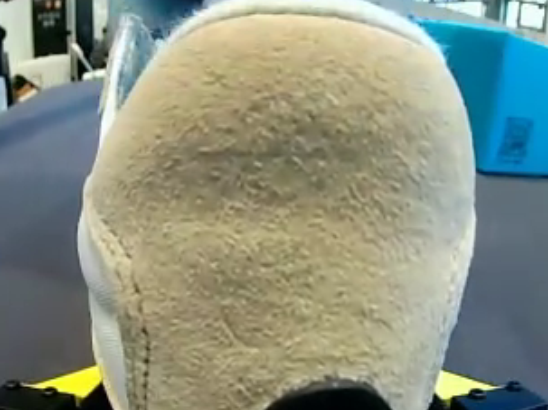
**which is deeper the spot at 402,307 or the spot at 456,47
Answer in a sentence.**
As for the spot at 402,307 and the spot at 456,47, the farther away is the spot at 456,47.

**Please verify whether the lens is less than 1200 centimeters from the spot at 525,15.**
Yep

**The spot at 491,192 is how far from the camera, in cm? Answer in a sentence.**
From the viewpoint of this photo, the spot at 491,192 is 29 centimeters away.

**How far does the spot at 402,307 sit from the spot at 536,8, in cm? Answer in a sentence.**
The vector from the spot at 536,8 to the spot at 402,307 has a length of 711 centimeters.

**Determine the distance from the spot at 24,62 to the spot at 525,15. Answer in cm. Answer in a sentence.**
Measured in 3D, the distance from the spot at 24,62 to the spot at 525,15 is 745 centimeters.

